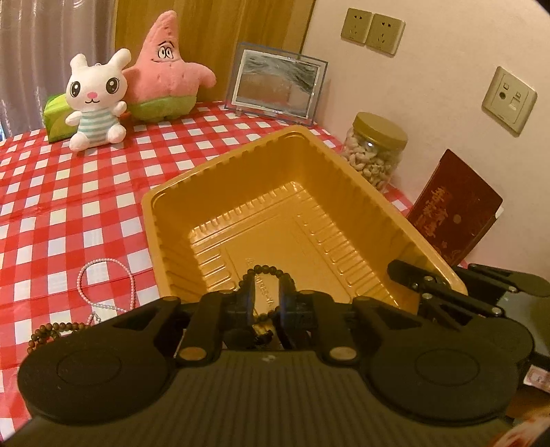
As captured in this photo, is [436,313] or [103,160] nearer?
[436,313]

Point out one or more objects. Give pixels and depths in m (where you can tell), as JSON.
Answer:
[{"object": "pink starfish plush", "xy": [168, 69], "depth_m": 0.403}, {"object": "dark bead bracelet", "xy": [265, 270]}, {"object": "white bunny plush", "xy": [96, 100], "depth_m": 0.327}, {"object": "pink pearl necklace", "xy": [103, 289]}, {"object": "gold plastic tray", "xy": [213, 179], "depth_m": 0.284}]

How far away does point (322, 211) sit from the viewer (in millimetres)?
303

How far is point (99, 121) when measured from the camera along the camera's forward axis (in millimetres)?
354

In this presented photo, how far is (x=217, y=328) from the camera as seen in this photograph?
0.073m

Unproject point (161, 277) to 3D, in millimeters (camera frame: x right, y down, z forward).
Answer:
(-89, 49, 195)

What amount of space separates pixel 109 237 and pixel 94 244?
0.022 metres

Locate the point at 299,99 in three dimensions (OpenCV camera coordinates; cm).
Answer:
(7.2, -27.8, 55.3)

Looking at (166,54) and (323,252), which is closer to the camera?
(323,252)

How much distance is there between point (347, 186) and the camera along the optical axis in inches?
10.03

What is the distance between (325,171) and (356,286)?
0.132 meters

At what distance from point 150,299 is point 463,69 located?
1.840 feet

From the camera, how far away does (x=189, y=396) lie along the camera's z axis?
1.71 inches

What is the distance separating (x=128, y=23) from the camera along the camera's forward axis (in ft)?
1.179

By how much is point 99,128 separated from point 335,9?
59.9 centimetres

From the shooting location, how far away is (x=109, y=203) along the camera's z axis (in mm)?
305

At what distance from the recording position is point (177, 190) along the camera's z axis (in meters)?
0.271

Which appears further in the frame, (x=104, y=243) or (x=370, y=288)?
(x=104, y=243)
